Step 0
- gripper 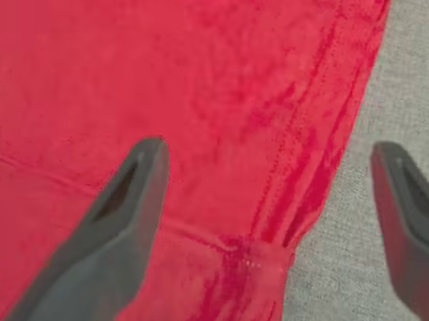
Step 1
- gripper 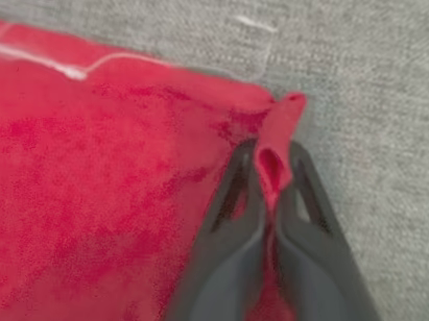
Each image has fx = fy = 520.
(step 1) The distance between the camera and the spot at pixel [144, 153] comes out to 10.0 cm.
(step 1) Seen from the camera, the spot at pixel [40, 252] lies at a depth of 10.4 cm.
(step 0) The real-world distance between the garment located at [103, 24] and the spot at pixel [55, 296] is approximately 18.3 cm.
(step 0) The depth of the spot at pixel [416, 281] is 8.3 cm.
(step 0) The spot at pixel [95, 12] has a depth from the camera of 23.7 cm.
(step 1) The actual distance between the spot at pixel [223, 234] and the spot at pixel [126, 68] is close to 3.9 cm.
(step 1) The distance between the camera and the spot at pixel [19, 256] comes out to 10.5 cm.
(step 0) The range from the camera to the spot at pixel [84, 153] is 21.5 cm.
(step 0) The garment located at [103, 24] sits 23.5 cm from the camera.
